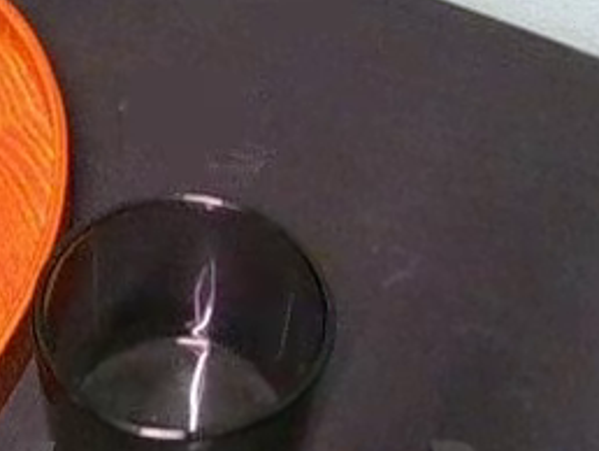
1. Which is nearer in depth, the spot at pixel (333, 91) or the spot at pixel (110, 382)?
The spot at pixel (110, 382)
2. Which is nearer in depth, the spot at pixel (91, 175) or the spot at pixel (316, 1)?
The spot at pixel (91, 175)
3. What is the true 3D distance from the spot at pixel (316, 1) to the spot at pixel (124, 119)? Report lengths in centimetres.
11.0 centimeters
4. Is the gap between the camera and the spot at pixel (124, 119) smaller than 60 centimeters? Write 1 for yes and 0 for no.
1
5. Compute the depth of the spot at pixel (186, 117) in camera coordinates. Report lengths in centimetres.
32.7 centimeters
6. Camera distance of the spot at pixel (200, 156)? Report lengths in centimetres.
31.4 centimeters
